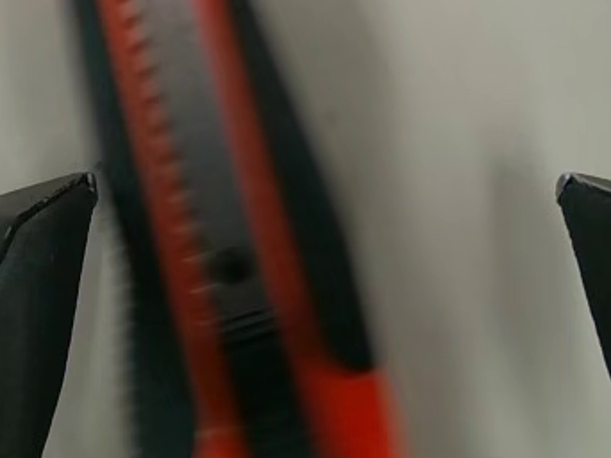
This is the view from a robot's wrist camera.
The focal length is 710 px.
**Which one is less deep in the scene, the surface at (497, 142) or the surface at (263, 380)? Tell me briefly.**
Going with the surface at (263, 380).

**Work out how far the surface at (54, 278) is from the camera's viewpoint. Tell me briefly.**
86 mm.

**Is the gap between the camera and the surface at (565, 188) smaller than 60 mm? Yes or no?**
No

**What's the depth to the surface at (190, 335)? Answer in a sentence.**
The camera is 93 mm from the surface at (190, 335).

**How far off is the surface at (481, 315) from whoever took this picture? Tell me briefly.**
Maybe 127 mm.

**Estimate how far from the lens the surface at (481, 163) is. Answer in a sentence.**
It's about 132 mm away.

